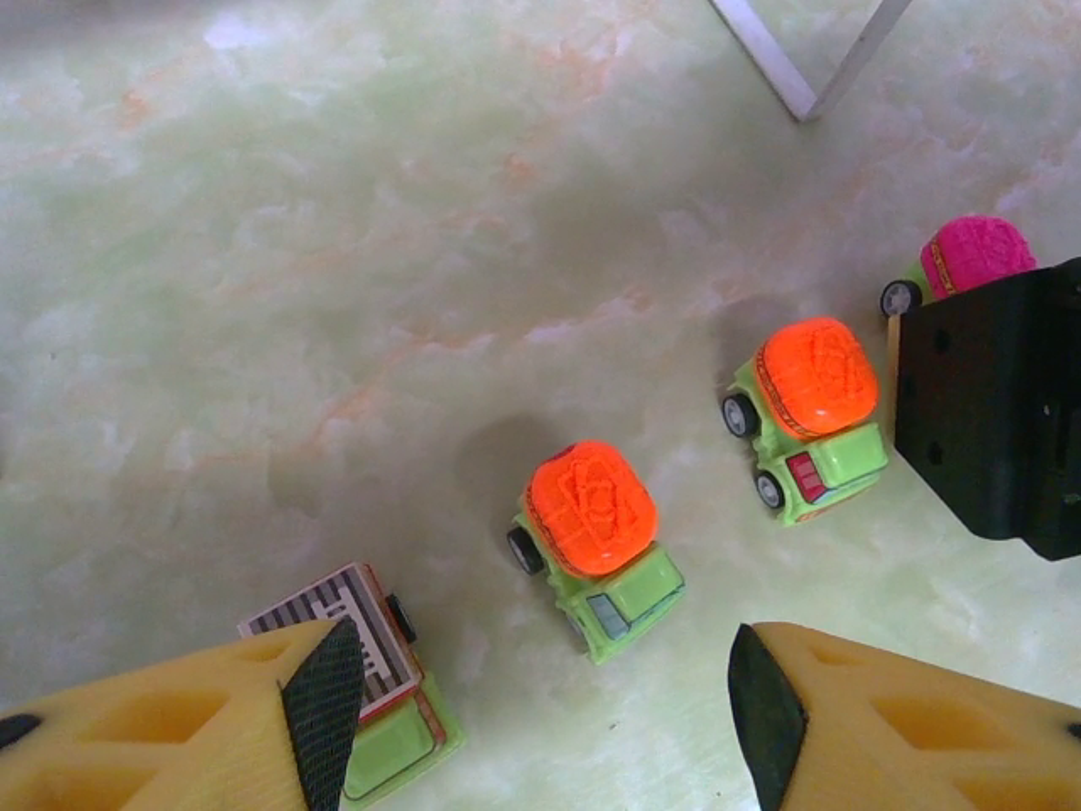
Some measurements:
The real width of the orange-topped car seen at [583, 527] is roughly 0.046 m.
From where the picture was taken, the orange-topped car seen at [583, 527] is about 0.147 m away.
